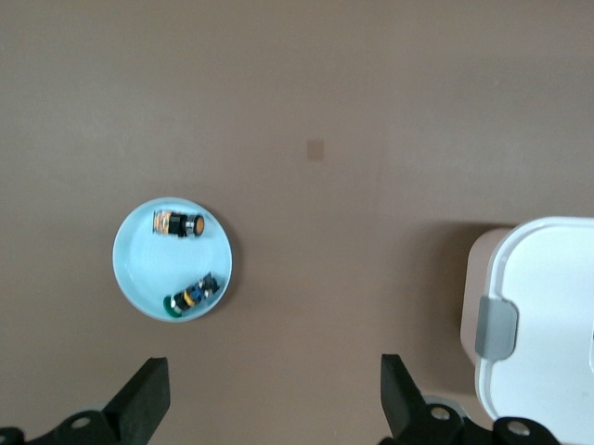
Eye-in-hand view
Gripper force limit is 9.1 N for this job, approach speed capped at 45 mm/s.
Query: how far is pixel column 264, row 53 from the blue plate @ column 148, row 263 in real life
Use cm.
Result: 36.1
Query: Less than 20 centimetres between the lens and pixel column 254, row 171?
Result: no
Query: I need to know which of pixel column 371, row 227 and pixel column 555, row 233 is farther from the camera.
Result: pixel column 371, row 227
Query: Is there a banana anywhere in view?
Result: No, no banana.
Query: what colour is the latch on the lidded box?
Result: The latch is grey.
Query: From the camera, how far is the blue plate @ column 148, row 263 in cm?
Result: 55.7
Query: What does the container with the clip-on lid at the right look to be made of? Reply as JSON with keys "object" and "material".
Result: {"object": "container", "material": "plastic"}
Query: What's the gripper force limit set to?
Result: The gripper force limit is 9.1 N.
